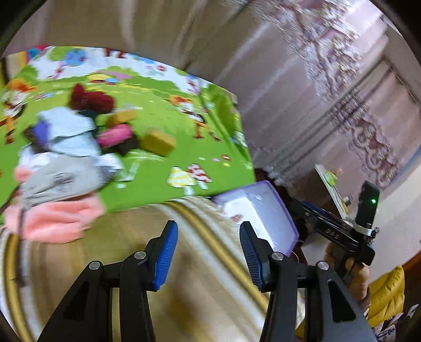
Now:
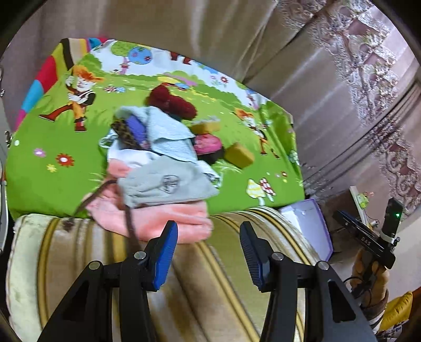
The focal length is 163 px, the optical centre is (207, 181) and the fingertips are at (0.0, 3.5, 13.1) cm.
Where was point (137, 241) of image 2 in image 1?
[25, 242]
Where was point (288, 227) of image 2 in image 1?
[209, 220]
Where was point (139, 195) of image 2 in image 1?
[33, 196]
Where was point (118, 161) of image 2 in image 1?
[21, 167]
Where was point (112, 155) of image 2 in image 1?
[23, 162]
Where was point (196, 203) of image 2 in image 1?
[82, 199]
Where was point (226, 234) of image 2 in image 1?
[109, 233]
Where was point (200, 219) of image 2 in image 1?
[75, 216]
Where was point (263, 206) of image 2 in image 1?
[187, 196]
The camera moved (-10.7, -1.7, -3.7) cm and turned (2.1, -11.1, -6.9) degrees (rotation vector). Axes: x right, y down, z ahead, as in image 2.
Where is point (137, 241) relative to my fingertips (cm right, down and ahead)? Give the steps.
Same point in image 1: (25, 242)
Lens distortion: too large to triangulate
Depth ≈ 14.4 cm
Right of the camera ≈ -7.0 cm
Down from the camera ≈ 5.9 cm
From the fingertips = (right, down, depth) − fingertips = (-7.0, 5.9, 14.4) − (0.0, 3.5, 13.1) = (-7.0, 2.4, 1.3) cm
Is that point where the fingertips would close? no
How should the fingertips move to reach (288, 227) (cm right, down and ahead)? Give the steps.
Same point in image 1: (209, 220)
Lens distortion: too large to triangulate
Depth ≈ 26.2 cm
Right of the camera ≈ 14.7 cm
Down from the camera ≈ 8.4 cm
From the fingertips = (right, down, depth) − fingertips = (14.7, 8.4, 26.2) − (0.0, 3.5, 13.1) = (14.7, 4.9, 13.1) cm
Is that point where the fingertips would close? no
